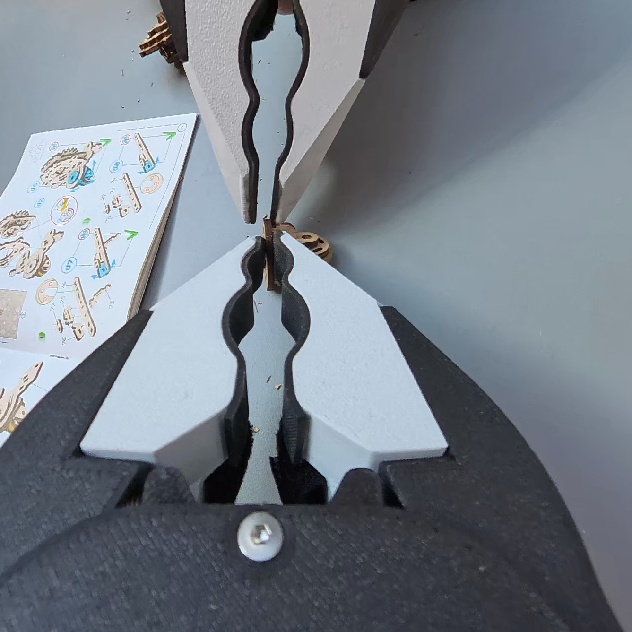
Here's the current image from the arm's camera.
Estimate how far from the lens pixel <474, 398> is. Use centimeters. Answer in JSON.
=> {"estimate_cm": 8.0}
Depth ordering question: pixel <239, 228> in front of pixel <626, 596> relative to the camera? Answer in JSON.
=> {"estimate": false}
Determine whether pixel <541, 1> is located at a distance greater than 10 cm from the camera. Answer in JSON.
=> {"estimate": true}
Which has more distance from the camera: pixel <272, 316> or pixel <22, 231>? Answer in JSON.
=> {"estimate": "pixel <22, 231>"}
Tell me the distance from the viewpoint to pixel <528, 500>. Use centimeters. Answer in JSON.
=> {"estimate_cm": 6.6}
